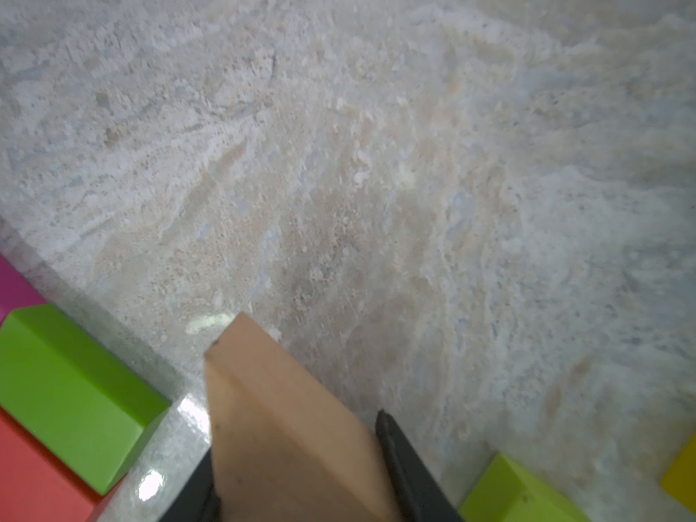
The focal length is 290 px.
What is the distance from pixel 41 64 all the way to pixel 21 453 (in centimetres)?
13.3

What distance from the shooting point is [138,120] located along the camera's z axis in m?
0.100

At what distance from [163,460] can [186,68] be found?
13.7cm

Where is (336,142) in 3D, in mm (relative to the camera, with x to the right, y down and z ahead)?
(-5, -39, 102)

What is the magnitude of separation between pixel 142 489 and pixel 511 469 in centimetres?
13.0

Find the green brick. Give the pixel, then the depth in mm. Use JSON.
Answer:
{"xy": [64, 393], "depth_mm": 88}

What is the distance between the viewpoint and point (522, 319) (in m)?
0.105

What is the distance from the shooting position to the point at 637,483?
0.107 metres

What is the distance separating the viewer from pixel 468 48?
0.336 feet

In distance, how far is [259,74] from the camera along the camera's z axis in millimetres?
101

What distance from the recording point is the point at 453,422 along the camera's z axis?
0.105 meters

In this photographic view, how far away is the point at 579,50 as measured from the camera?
0.103m

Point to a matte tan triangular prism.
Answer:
(290,429)

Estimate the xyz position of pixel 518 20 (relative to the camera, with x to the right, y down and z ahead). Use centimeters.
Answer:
(5.5, -7.3, 10.3)

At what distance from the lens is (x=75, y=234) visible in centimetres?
10.1

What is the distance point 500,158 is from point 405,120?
3.4cm
